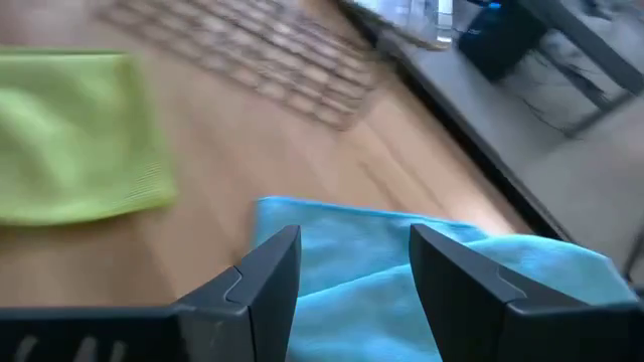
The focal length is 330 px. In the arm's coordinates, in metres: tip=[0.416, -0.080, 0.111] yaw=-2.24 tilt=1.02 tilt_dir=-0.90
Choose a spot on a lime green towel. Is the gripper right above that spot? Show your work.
Lime green towel: pixel (86, 171)
Where the gripper would land: (277, 318)
Error right in the picture ~ -0.131 m
Error up in the picture ~ 0.075 m
Picture right, in the arm's axes = (cos(yaw), sin(yaw)) = (cos(-2.24), sin(-2.24)) = (-0.620, -0.784)
Picture up, in the arm's axes = (-sin(yaw), cos(yaw)) = (0.784, -0.620)
Move = error right * picture right + error up * picture up = -0.131 * (-0.620, -0.784) + 0.075 * (0.784, -0.620) = (0.140, 0.056) m
Target = tip + move = (0.416, -0.080) + (0.140, 0.056) = (0.556, -0.024) m
Length of the move = sqrt(0.140**2 + 0.056**2) = 0.151 m
Lined up (within 0.02 m)? 0.151 >= 0.02, so no
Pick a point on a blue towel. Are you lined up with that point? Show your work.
Blue towel: pixel (360, 322)
Where the gripper would land: (277, 318)
Error right in the picture ~ 0.051 m
Error up in the picture ~ 0.000 m
Picture right, in the arm's axes = (cos(yaw), sin(yaw)) = (cos(-2.24), sin(-2.24)) = (-0.620, -0.784)
Picture up, in the arm's axes = (-sin(yaw), cos(yaw)) = (0.784, -0.620)
Move = error right * picture right + error up * picture up = 0.051 * (-0.620, -0.784) + 0.000 * (0.784, -0.620) = (-0.032, -0.040) m
Target = tip + move = (0.416, -0.080) + (-0.032, -0.040) = (0.384, -0.120) m
Length of the move = sqrt((-0.032)**2 + (-0.040)**2) = 0.051 m
Lined up (within 0.02 m)? 0.051 >= 0.02, so no
